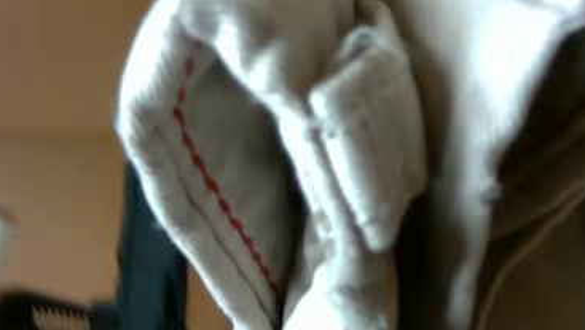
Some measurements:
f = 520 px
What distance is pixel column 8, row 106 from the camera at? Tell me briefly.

From where the picture was taken, pixel column 8, row 106 is about 72.8 cm away.

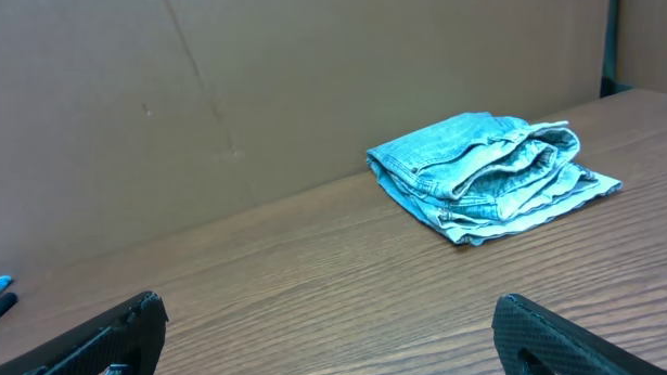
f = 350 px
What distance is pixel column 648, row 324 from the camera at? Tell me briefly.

From where the picture was taken, pixel column 648, row 324 is about 25.5 cm away.

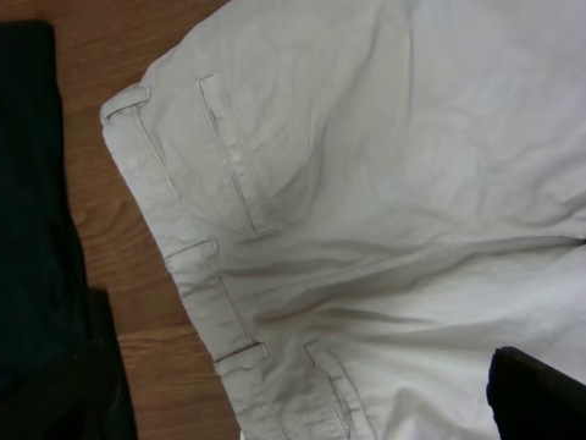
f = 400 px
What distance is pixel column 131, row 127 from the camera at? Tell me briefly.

From where the picture was taken, pixel column 131, row 127 is about 36.3 cm away.

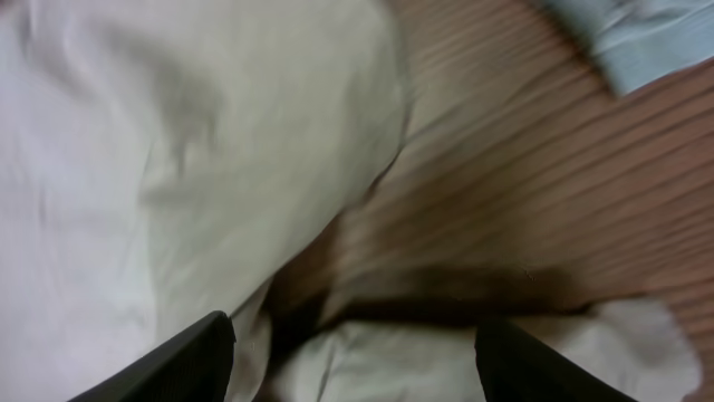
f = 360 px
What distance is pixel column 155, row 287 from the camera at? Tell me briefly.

From where the picture was taken, pixel column 155, row 287 is about 24.4 cm away.

